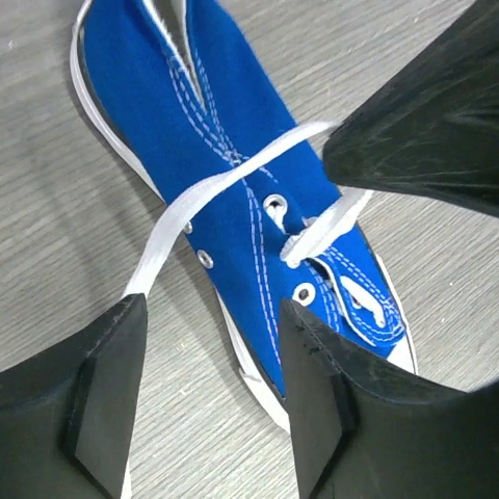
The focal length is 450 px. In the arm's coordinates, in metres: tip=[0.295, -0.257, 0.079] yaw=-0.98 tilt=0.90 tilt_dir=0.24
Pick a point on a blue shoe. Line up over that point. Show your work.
Blue shoe: at (186, 109)
Where the gripper would land: (156, 285)
Error right in the image ≈ -0.007 m (measured parallel to the ground, though from here the point appears right of the landing spot)
Error up in the image ≈ 0.064 m
Image right, in the arm's axes = (cos(yaw), sin(yaw)) = (cos(-0.98), sin(-0.98)) = (0.557, -0.830)
Image up, in the arm's axes = (-sin(yaw), cos(yaw)) = (0.830, 0.557)
Move = error right × image right + error up × image up = -0.007 × (0.557, -0.830) + 0.064 × (0.830, 0.557) = (0.049, 0.041) m
Goal = tip + move = (0.295, -0.257) + (0.049, 0.041) = (0.344, -0.216) m
Length of the move = √(0.049² + 0.041²) = 0.064 m
Lined up to begin with (within 0.02 m)? 0.064 ≥ 0.02, so no
